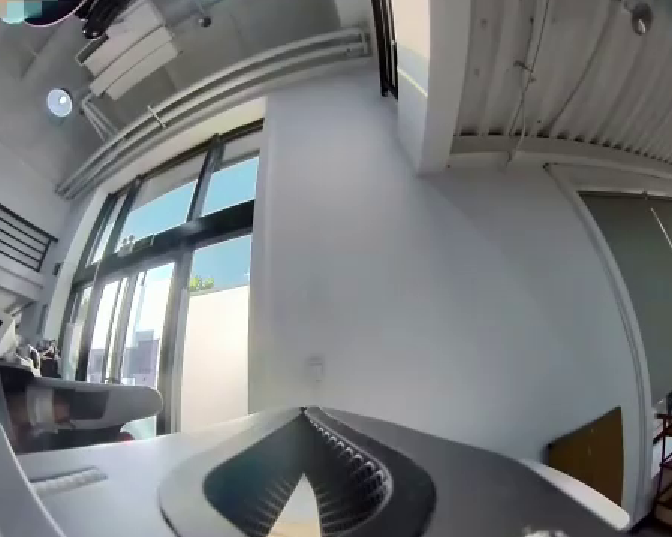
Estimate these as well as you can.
In terms of distance to the camera, which is greater: pixel (193, 133) or pixel (283, 246)?
Answer:
pixel (193, 133)
Pixel (168, 105) vs pixel (261, 293), which is nearer the lens?
Answer:
It's pixel (261, 293).
Quick sanity check: pixel (283, 237) more than 3 m out from the camera? (Y/N)
Answer:
N
Guess how far pixel (487, 153) is from the lens. (in meters)
Answer:
Looks like 1.37 m.
Please determine how far apart pixel (193, 133) and pixel (283, 237) are. (in meters)
Answer:
approx 2.74 m
please estimate depth for pixel (169, 129)
(in meters)
Answer:
2.62 m, roughly.
